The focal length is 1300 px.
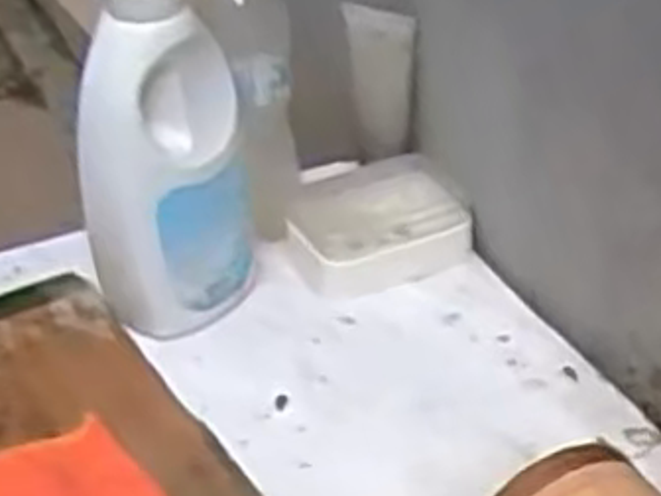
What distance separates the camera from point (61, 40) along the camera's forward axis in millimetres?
2021

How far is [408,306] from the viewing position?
943mm

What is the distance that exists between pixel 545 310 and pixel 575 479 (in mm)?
309

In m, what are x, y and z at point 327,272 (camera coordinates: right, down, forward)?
(-0.002, 0.018, 0.956)

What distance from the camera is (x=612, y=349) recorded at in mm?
846

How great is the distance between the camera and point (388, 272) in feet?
3.167

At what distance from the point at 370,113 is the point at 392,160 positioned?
0.040m

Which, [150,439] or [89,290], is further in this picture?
[89,290]

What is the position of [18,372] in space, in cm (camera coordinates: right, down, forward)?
(-20.1, 8.3, 88.2)

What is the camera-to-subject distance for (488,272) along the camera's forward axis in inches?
37.57

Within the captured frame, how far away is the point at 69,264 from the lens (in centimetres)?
99.3

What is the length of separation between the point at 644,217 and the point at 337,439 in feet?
0.793

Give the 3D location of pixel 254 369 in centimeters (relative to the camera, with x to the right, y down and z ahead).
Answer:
(-5.1, 8.2, 89.4)

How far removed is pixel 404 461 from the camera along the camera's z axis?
806mm

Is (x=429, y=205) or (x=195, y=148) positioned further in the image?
(x=429, y=205)

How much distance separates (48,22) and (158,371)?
1248mm

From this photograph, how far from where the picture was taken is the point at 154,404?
0.864 m

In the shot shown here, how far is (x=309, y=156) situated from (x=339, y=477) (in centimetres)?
34.6

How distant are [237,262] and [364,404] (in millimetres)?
146

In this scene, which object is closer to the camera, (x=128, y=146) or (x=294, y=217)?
(x=128, y=146)

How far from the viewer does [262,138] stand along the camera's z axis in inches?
37.60
